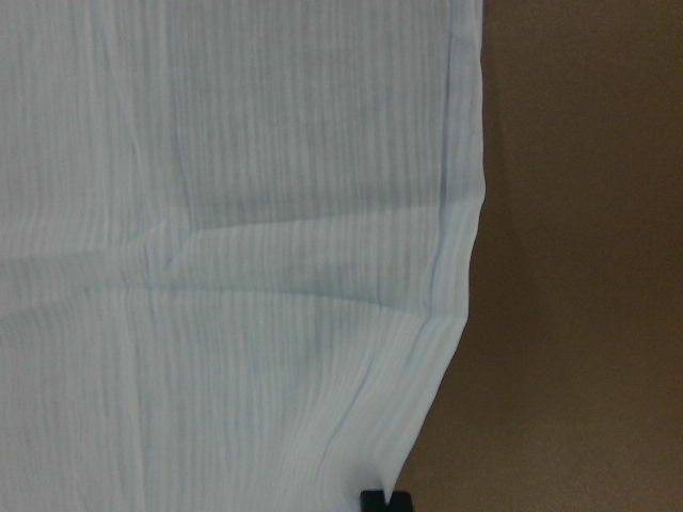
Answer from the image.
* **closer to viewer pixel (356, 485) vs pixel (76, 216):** pixel (356, 485)
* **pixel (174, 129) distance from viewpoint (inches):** 9
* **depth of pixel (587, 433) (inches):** 8
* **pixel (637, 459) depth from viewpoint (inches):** 8
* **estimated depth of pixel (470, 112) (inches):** 8
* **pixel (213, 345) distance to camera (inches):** 9
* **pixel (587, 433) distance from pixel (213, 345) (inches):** 6
